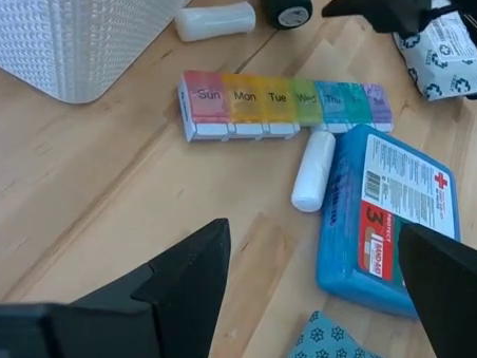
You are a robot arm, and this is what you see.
**gripper right or left of the blue first-aid box at (x=386, y=224)?**
left

**The blue first-aid box at (x=386, y=224) is where the pill organiser strip has to end up. Which way does it move, left or right?**
right

**In this photo, would you say the pill organiser strip is down or up from the white bottle?**
up

**Across the image, toward the blue first-aid box at (x=386, y=224), which way does the white bottle need to go? Left or right?**
right

**Compared with the blue first-aid box at (x=386, y=224), is the pill organiser strip down or up in the picture?**
up

